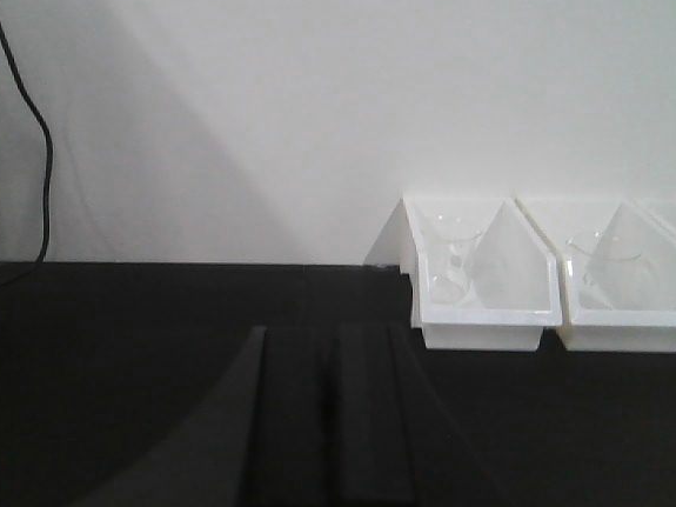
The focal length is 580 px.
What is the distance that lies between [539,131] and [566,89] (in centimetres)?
6.1

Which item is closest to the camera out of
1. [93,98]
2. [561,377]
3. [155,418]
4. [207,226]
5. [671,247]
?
[155,418]

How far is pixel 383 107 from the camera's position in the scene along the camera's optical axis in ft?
2.49

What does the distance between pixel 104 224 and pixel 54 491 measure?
41.5cm

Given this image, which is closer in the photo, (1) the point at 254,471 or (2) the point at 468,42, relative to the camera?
(1) the point at 254,471

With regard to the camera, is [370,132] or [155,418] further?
[370,132]

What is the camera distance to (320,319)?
73.4cm

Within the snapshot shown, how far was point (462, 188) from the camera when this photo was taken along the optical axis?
0.81 meters

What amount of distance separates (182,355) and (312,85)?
0.37 meters

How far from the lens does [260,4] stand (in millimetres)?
697

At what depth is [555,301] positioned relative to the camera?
25.36 inches

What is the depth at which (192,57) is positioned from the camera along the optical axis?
2.372ft

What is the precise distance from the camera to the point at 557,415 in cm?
59.5

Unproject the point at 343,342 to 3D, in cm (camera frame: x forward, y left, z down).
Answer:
(10.4, -0.1, 1.6)

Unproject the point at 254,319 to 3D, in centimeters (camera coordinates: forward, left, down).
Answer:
(73.2, 10.5, 8.2)

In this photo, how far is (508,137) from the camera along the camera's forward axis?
780 millimetres

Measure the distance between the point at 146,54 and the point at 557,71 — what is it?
525mm

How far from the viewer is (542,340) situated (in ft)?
2.30

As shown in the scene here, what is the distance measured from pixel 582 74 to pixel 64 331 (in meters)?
0.72

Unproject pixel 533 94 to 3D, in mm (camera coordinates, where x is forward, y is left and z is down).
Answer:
(754, -254, -208)

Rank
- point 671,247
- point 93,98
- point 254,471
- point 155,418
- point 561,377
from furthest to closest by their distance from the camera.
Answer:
point 93,98 > point 671,247 > point 561,377 > point 155,418 > point 254,471

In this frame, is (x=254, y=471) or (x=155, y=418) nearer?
(x=254, y=471)

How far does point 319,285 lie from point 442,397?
0.831ft
